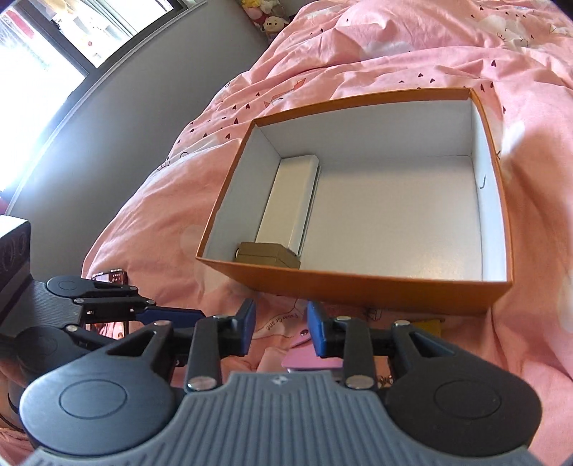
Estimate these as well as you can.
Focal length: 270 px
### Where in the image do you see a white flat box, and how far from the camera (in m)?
x=290, y=201, 0.373 metres

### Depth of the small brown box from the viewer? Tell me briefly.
It's roughly 0.315 metres from the lens.

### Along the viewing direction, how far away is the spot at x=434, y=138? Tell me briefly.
Roughly 0.289 metres.

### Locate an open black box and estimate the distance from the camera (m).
I can't find the open black box in this picture.

